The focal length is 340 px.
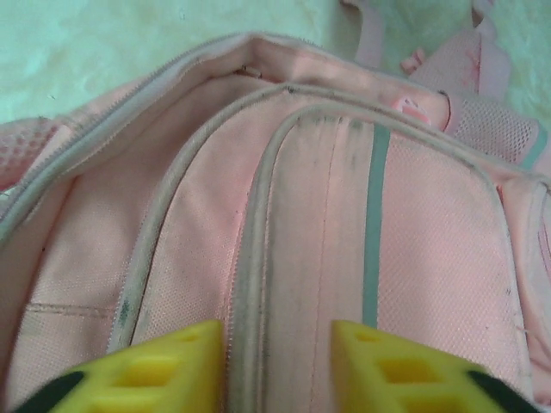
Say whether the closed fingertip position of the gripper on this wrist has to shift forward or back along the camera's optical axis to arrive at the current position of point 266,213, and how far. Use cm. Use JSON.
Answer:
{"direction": "forward", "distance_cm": 2.7}

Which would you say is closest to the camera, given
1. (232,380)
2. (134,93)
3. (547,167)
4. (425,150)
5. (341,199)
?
(232,380)

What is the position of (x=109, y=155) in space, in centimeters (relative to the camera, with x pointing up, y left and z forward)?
(1.9, 5.7, 11.6)

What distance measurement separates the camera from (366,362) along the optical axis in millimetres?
68

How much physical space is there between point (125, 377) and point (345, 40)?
0.272m

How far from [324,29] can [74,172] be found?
221 mm

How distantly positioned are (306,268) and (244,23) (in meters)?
0.184

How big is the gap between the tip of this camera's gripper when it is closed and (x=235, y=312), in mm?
17

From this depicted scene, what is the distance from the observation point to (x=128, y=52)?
0.627ft

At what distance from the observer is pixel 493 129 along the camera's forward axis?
24.2 centimetres

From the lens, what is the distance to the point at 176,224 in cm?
12.0

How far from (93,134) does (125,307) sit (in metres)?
0.056

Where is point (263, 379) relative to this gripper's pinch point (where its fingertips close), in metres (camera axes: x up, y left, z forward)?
(-0.015, 0.004, 0.007)

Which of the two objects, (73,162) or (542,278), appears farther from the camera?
(542,278)

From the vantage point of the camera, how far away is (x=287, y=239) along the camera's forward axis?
0.123 meters

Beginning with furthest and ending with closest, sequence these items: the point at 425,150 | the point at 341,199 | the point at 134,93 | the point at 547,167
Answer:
the point at 547,167
the point at 425,150
the point at 341,199
the point at 134,93

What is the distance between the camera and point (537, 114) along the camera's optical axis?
357 millimetres

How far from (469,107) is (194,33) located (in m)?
0.191

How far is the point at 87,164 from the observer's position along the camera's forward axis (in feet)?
0.358

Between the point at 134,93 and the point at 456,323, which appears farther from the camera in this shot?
the point at 456,323

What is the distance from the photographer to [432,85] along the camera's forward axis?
261 millimetres

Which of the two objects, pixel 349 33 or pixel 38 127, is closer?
pixel 38 127

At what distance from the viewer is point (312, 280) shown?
125 mm

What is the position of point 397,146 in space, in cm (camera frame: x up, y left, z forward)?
(3.0, -5.8, 16.0)

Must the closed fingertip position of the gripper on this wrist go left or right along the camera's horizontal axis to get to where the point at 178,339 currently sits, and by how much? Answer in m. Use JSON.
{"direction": "left", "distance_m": 0.023}

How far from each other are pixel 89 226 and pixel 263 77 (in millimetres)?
105

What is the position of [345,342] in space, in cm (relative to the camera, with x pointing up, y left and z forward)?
(-3.1, -1.6, 7.9)
